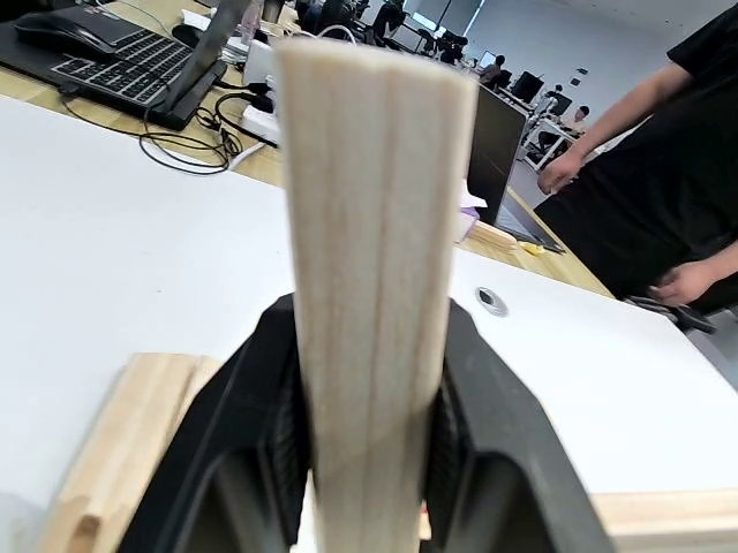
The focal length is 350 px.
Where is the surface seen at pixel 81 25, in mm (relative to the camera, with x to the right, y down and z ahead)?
(-441, -402, 524)

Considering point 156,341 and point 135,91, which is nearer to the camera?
point 156,341

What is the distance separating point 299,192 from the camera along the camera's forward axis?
0.166 feet

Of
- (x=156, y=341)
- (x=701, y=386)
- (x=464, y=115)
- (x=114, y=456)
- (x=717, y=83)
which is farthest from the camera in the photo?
(x=717, y=83)

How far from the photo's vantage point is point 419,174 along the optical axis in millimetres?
50

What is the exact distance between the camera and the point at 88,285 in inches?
10.60

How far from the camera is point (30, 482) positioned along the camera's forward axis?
0.177 meters

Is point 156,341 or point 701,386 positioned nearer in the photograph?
point 156,341

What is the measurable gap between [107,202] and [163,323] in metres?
0.160

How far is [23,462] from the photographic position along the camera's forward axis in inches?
7.15

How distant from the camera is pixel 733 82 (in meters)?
0.839

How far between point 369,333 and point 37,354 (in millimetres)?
269

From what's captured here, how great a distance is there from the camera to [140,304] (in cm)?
27.7

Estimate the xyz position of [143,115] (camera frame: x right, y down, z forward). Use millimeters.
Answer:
(-296, -226, 462)

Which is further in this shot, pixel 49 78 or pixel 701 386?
pixel 701 386

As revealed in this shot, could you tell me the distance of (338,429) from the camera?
0.205 feet

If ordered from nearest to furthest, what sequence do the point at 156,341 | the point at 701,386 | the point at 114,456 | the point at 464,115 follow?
the point at 464,115
the point at 114,456
the point at 156,341
the point at 701,386

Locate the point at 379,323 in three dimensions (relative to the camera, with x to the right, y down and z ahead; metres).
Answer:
(0.002, 0.006, 0.056)

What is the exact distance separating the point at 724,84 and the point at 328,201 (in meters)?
1.308

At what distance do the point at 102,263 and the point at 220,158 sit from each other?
0.857 ft

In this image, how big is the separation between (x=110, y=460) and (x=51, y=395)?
0.066m

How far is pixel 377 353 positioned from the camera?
58mm

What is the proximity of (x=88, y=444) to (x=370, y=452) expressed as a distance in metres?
0.198
